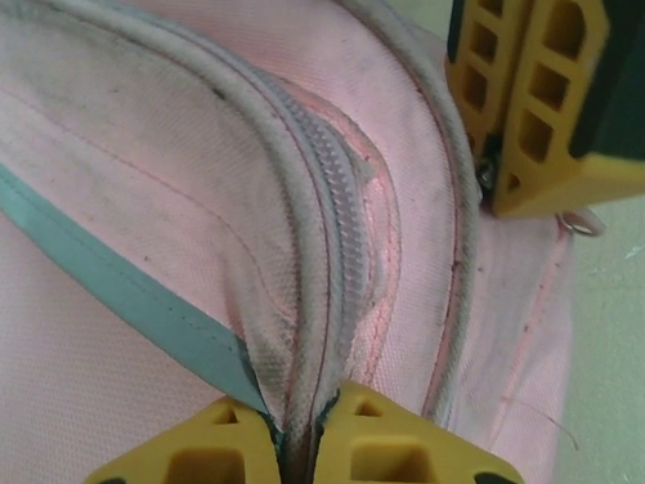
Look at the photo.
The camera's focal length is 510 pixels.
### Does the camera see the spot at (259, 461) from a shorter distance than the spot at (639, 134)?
Yes.

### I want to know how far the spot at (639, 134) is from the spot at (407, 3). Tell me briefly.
Roughly 299 mm in a straight line.

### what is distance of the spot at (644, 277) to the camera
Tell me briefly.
245 mm.

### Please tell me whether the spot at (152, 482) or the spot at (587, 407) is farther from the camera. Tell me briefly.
The farther one is the spot at (587, 407).

